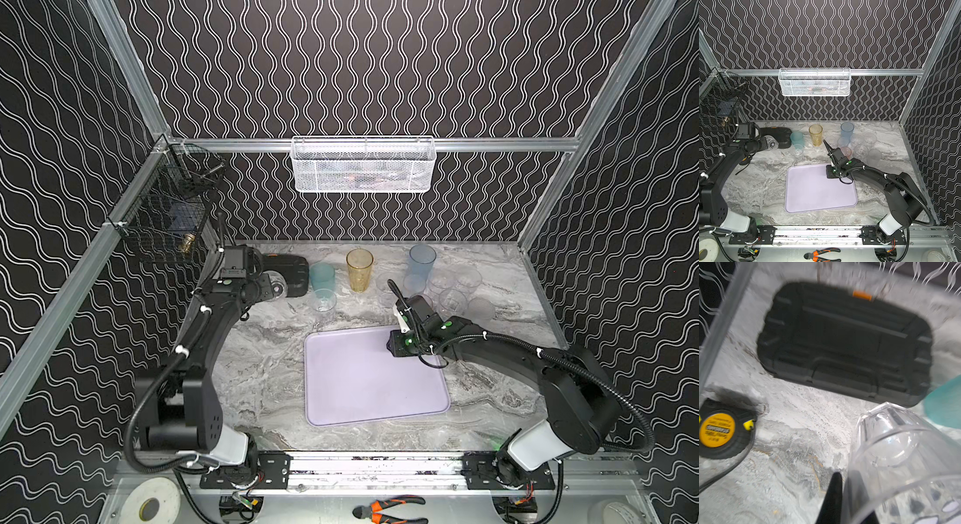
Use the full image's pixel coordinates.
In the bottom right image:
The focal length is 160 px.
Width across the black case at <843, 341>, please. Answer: Around 140 millimeters.
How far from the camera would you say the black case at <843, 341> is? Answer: Around 217 millimeters.
